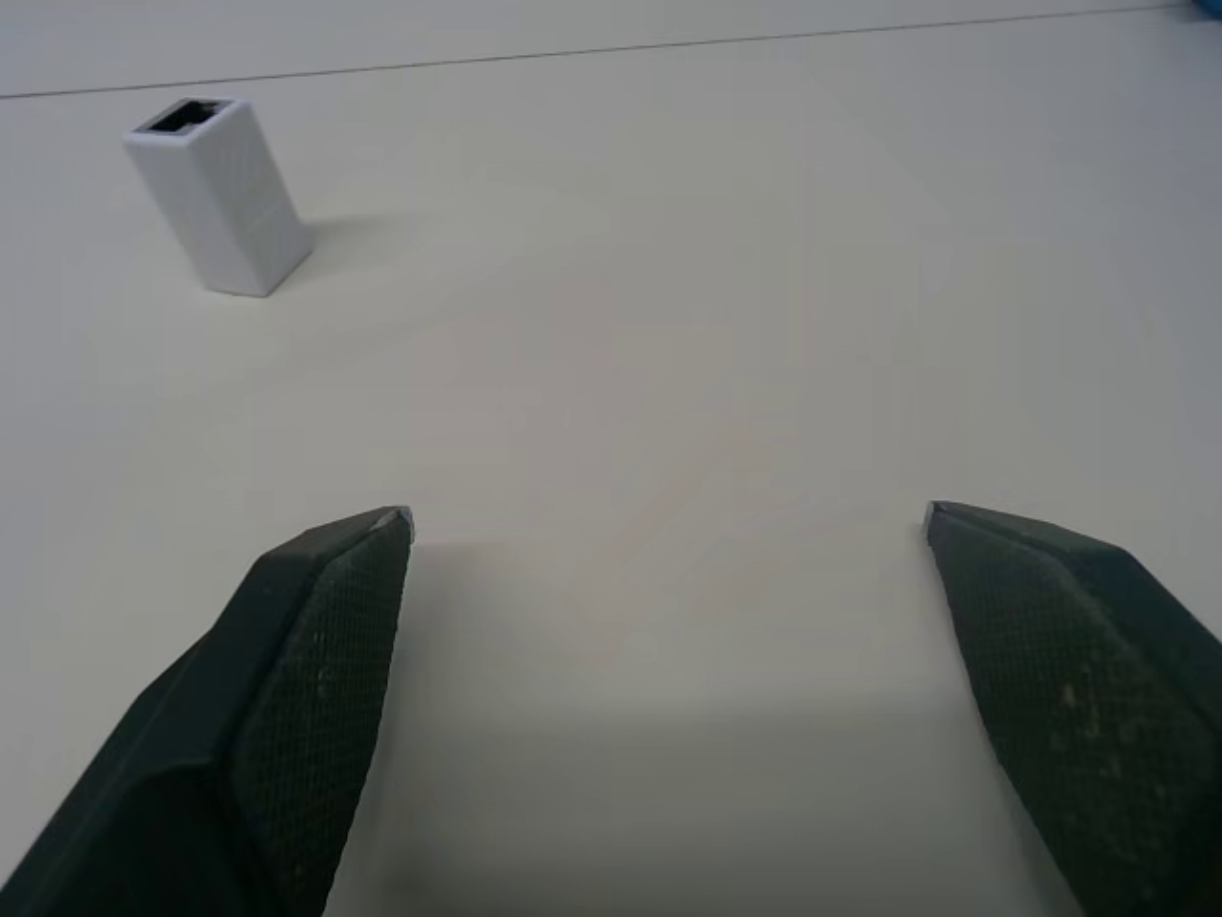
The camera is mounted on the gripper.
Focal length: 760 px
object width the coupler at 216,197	2.3 cm.
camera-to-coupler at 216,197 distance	13.7 cm.
